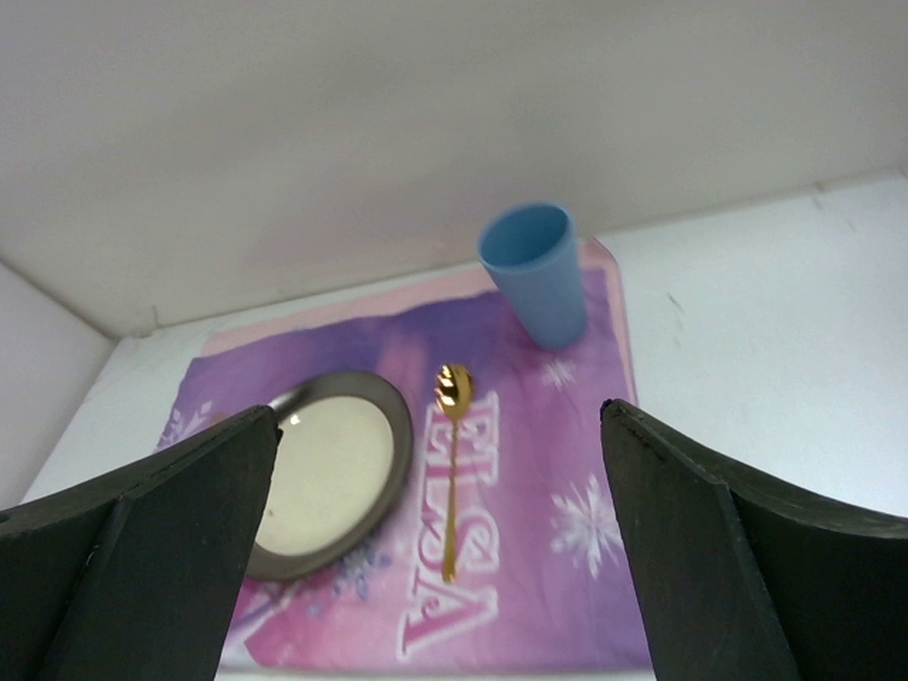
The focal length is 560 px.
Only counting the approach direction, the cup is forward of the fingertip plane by 32.7 centimetres.
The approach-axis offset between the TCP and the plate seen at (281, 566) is 8.3 centimetres.
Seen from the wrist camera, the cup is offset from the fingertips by 7.4 centimetres to the right.
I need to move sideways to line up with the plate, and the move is 14.7 centimetres to the left.
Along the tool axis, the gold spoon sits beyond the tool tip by 24.4 centimetres.
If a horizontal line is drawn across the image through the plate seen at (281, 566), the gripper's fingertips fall above it.
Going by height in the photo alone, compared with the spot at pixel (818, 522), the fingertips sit higher.
